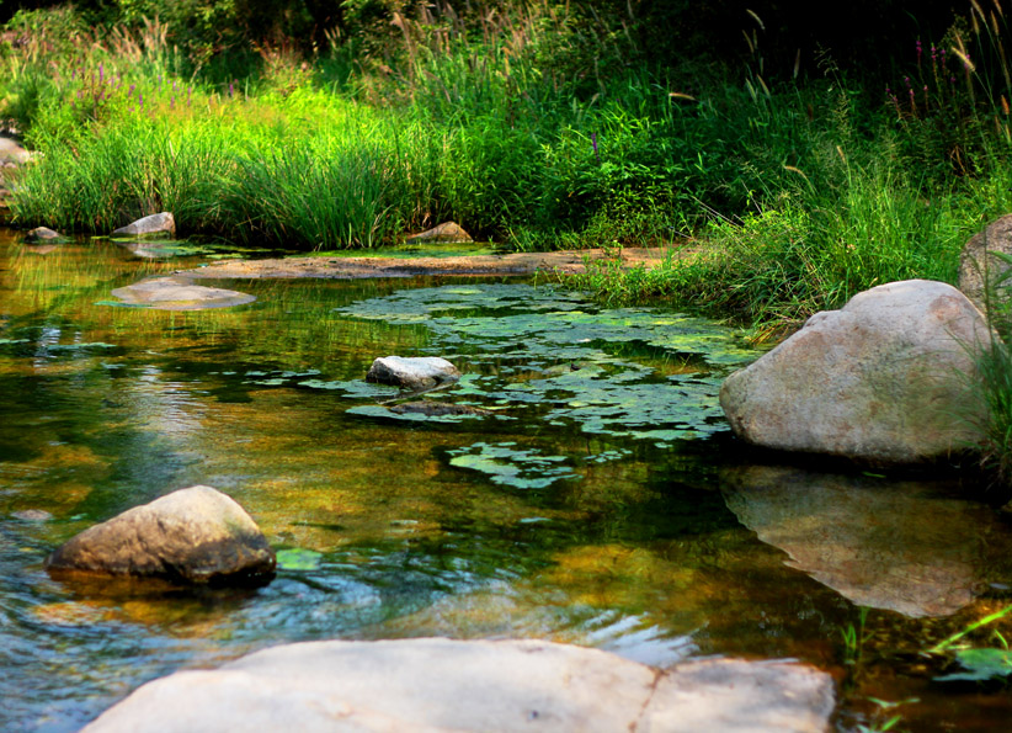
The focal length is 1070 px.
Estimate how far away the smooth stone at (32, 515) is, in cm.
325.6
